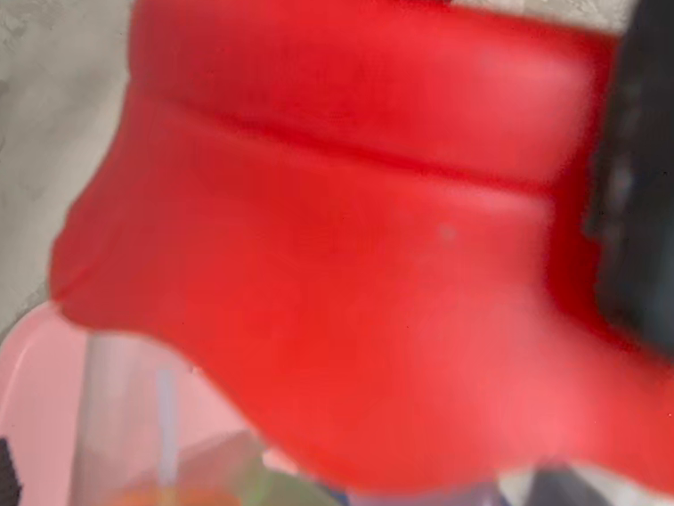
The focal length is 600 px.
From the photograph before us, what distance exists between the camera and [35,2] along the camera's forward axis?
16.61 inches

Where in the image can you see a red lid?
(369, 229)

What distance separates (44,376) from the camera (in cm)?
30.2

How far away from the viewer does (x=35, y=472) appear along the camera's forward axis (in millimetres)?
285

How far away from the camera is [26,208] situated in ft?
1.135

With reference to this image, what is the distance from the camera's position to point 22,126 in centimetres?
37.1

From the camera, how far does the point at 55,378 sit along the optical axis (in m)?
0.303
